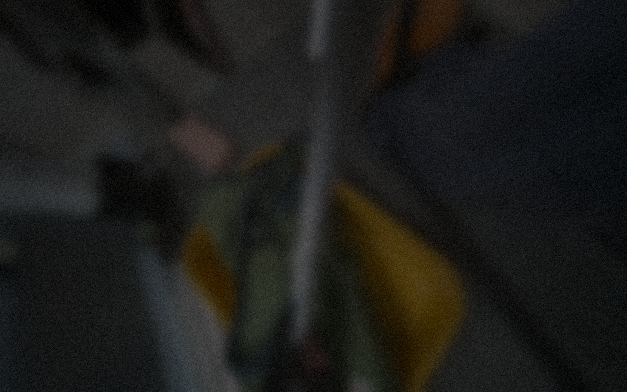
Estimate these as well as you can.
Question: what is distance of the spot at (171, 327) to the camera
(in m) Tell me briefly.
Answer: The spot at (171, 327) is at a depth of 0.390 meters.

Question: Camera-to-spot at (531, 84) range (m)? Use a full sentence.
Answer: Relative to the camera, the spot at (531, 84) sits at a depth of 0.111 meters.

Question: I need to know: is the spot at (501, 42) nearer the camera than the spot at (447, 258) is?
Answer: no

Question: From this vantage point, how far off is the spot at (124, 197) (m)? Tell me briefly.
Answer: The depth of the spot at (124, 197) is 0.329 meters.

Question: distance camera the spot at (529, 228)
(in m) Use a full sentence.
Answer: The camera sees the spot at (529, 228) at a depth of 0.319 meters.

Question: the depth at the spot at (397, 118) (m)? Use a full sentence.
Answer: The range from the camera to the spot at (397, 118) is 0.348 meters.

